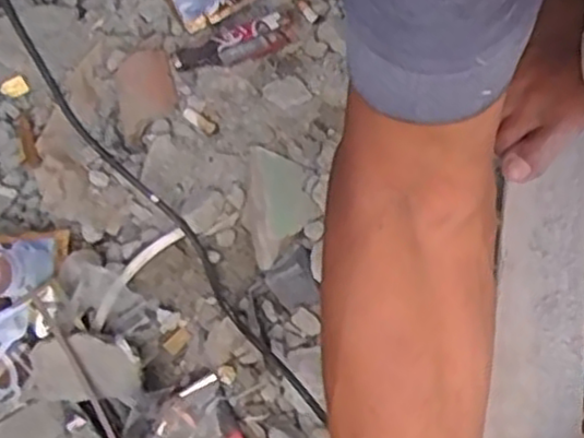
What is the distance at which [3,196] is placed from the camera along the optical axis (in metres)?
0.697

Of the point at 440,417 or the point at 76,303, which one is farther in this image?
the point at 76,303

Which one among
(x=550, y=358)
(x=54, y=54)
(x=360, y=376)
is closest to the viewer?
(x=360, y=376)

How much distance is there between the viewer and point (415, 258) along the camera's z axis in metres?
0.324

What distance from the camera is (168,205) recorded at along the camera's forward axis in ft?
2.166

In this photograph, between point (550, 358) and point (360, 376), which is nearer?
point (360, 376)

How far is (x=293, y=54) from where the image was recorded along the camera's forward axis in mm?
689

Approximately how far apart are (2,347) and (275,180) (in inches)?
10.23

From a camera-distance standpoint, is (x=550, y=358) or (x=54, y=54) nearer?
(x=550, y=358)

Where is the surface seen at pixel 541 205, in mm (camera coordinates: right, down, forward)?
(195, -10, 560)

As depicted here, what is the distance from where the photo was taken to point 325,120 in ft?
2.205

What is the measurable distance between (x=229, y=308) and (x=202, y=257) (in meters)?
0.052

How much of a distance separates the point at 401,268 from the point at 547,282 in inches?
10.17

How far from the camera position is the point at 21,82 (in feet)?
2.355

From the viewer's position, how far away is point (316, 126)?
0.671m

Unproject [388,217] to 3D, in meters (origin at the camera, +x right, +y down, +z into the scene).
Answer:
(0.042, -0.001, 0.320)

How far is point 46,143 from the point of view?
695 mm

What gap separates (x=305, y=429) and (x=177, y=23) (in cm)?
37.7

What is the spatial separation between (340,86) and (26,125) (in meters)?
0.285

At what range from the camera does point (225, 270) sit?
659 millimetres

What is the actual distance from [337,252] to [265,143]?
0.346 metres

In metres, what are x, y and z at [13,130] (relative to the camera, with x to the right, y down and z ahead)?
(-0.247, -0.080, 0.711)

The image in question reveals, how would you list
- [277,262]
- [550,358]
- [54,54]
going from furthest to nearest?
[54,54] > [277,262] > [550,358]
